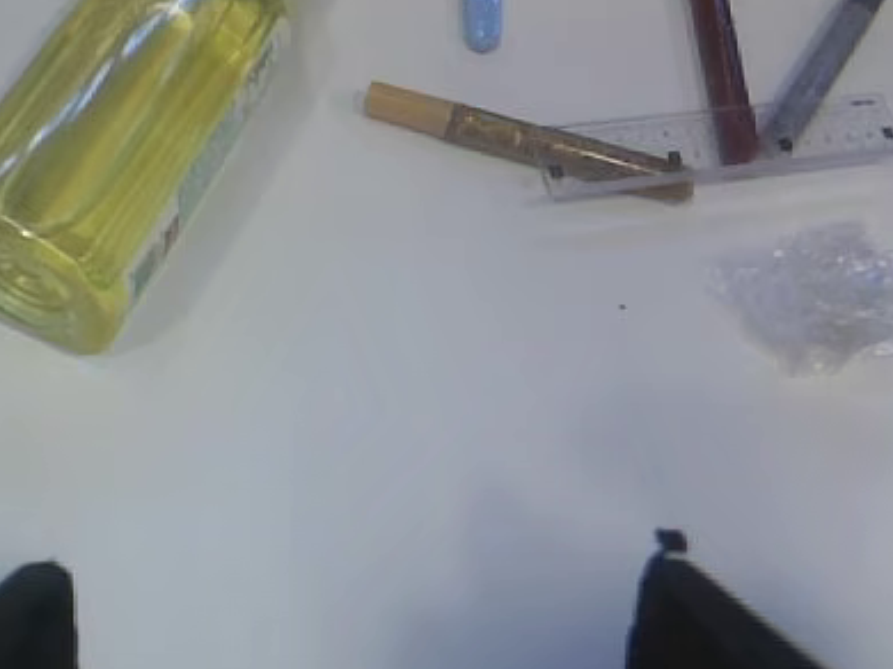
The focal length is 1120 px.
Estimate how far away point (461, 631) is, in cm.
34.4
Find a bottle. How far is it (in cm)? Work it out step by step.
Pixel: (76, 184)
Edge pixels: (62, 23), (236, 133)
Size in the image = √((236 − 62)² + (133 − 23)²) = 206 px
Physical size ≈ 6.2 cm
Depth = focal length × physical size / size in the image = 1120 × 6.2 / 206 = 33.7 cm
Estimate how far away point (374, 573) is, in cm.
34.6
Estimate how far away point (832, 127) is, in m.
0.452
